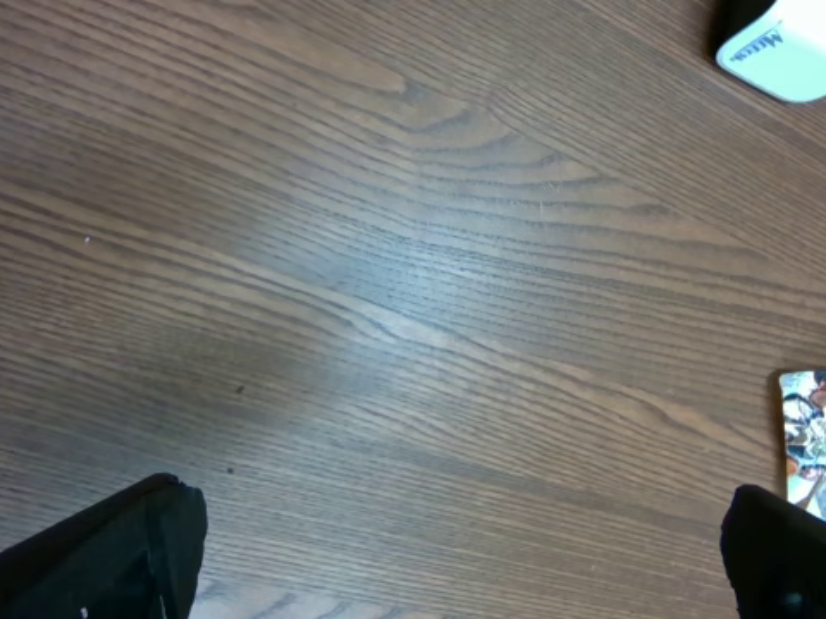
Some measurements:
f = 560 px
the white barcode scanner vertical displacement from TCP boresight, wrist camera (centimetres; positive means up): 6.9
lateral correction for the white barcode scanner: right
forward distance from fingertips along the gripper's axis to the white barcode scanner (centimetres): 29.6
